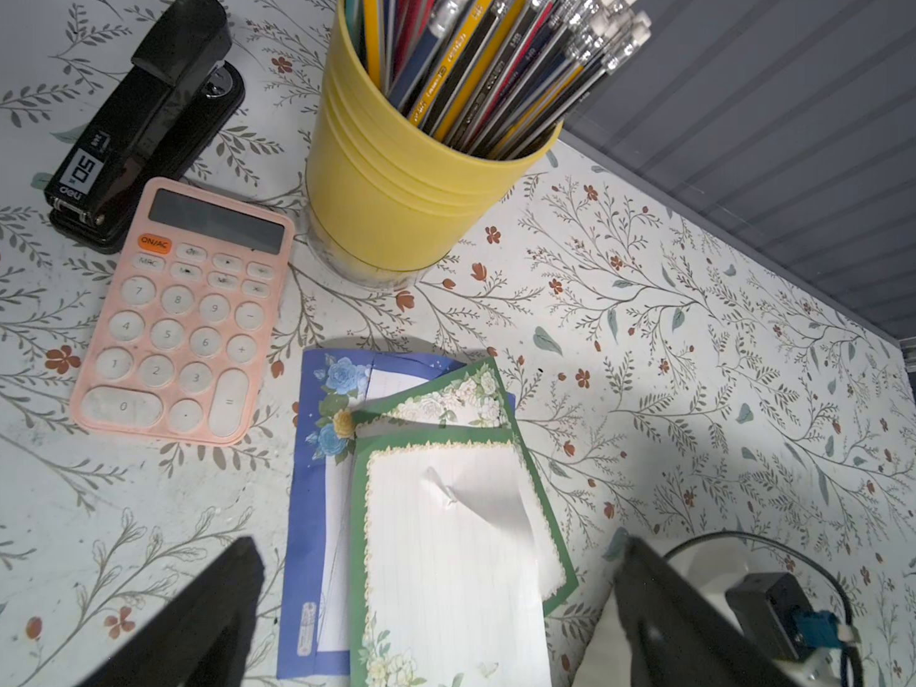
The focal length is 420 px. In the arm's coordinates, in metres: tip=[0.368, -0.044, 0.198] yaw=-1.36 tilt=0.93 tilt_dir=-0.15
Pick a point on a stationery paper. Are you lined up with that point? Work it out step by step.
Stationery paper: at (447, 625)
Going straight down, the gripper lands at: (306, 522)
Error right in the image ≈ 0.092 m
Error up in the image ≈ -0.058 m
Image right, in the arm's axes = (cos(yaw), sin(yaw)) = (cos(-1.36), sin(-1.36)) = (0.209, -0.978)
Image up, in the arm's axes = (-sin(yaw), cos(yaw)) = (0.978, 0.209)
Move = error right × image right + error up × image up = 0.092 × (0.209, -0.978) + (-0.058) × (0.978, 0.209) = (-0.037, -0.102) m
New position = tip + move = (0.368, -0.044) + (-0.037, -0.102) = (0.331, -0.146) m
Length of the move = √((-0.037)² + (-0.102)²) = 0.109 m
Lined up (within 0.02 m)? 0.109 ≥ 0.02, so no
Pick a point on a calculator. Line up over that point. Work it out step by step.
Calculator: at (181, 339)
Going straight down, the gripper lands at: (306, 522)
Error right in the image ≈ -0.080 m
Error up in the image ≈ 0.090 m
Image right, in the arm's axes = (cos(yaw), sin(yaw)) = (cos(-1.36), sin(-1.36)) = (0.209, -0.978)
Image up, in the arm's axes = (-sin(yaw), cos(yaw)) = (0.978, 0.209)
Move = error right × image right + error up × image up = -0.080 × (0.209, -0.978) + 0.090 × (0.978, 0.209) = (0.071, 0.097) m
New position = tip + move = (0.368, -0.044) + (0.071, 0.097) = (0.439, 0.053) m
Length of the move = √(0.071² + 0.097²) = 0.120 m
Lined up to begin with (within 0.02 m)? 0.120 ≥ 0.02, so no
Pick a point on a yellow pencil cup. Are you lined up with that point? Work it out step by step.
Yellow pencil cup: at (397, 193)
Going straight down, the gripper lands at: (306, 522)
Error right in the image ≈ 0.007 m
Error up in the image ≈ 0.134 m
Image right, in the arm's axes = (cos(yaw), sin(yaw)) = (cos(-1.36), sin(-1.36)) = (0.209, -0.978)
Image up, in the arm's axes = (-sin(yaw), cos(yaw)) = (0.978, 0.209)
Move = error right × image right + error up × image up = 0.007 × (0.209, -0.978) + 0.134 × (0.978, 0.209) = (0.133, 0.021) m
New position = tip + move = (0.368, -0.044) + (0.133, 0.021) = (0.501, -0.023) m
Length of the move = √(0.133² + 0.021²) = 0.135 m
Lined up (within 0.02 m)? 0.135 ≥ 0.02, so no
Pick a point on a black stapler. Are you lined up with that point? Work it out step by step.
Black stapler: at (181, 91)
Going straight down, the gripper lands at: (306, 522)
Error right in the image ≈ -0.102 m
Error up in the image ≈ 0.219 m
Image right, in the arm's axes = (cos(yaw), sin(yaw)) = (cos(-1.36), sin(-1.36)) = (0.209, -0.978)
Image up, in the arm's axes = (-sin(yaw), cos(yaw)) = (0.978, 0.209)
Move = error right × image right + error up × image up = -0.102 × (0.209, -0.978) + 0.219 × (0.978, 0.209) = (0.193, 0.146) m
New position = tip + move = (0.368, -0.044) + (0.193, 0.146) = (0.561, 0.102) m
Length of the move = √(0.193² + 0.146²) = 0.242 m
Lined up (within 0.02 m)? 0.242 ≥ 0.02, so no
